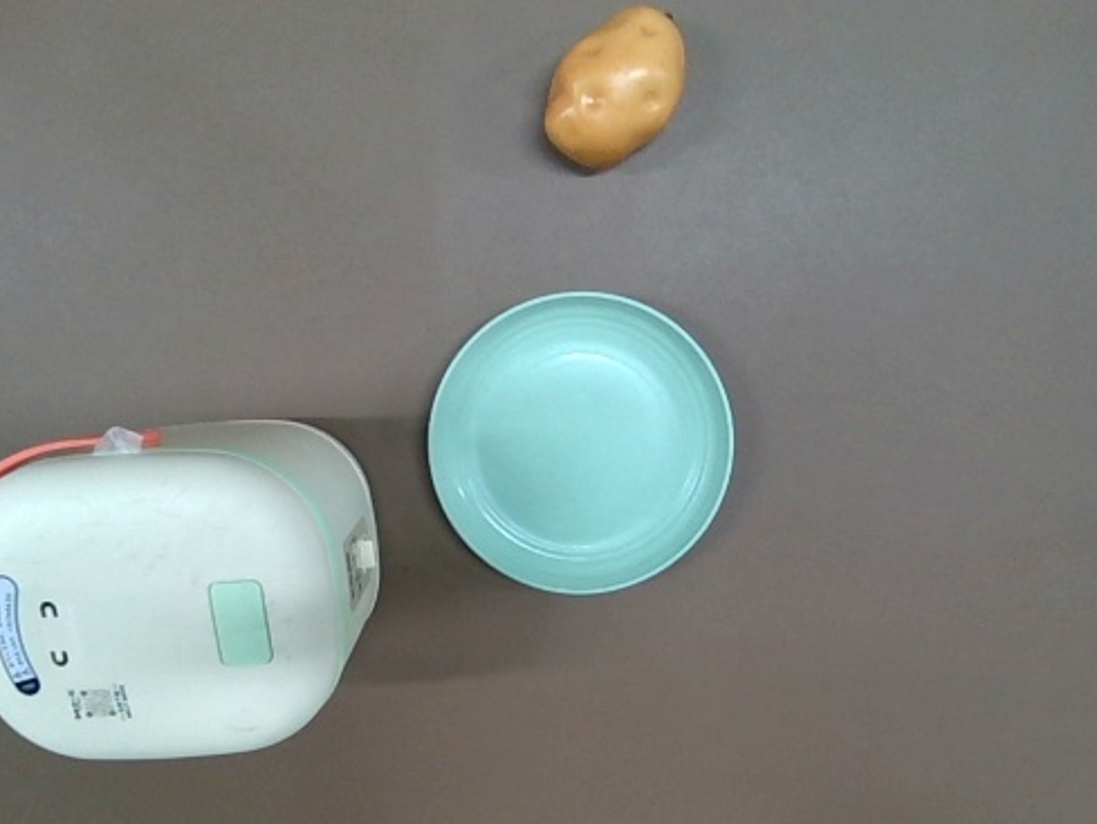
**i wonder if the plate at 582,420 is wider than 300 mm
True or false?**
False

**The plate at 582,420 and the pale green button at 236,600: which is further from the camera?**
plate

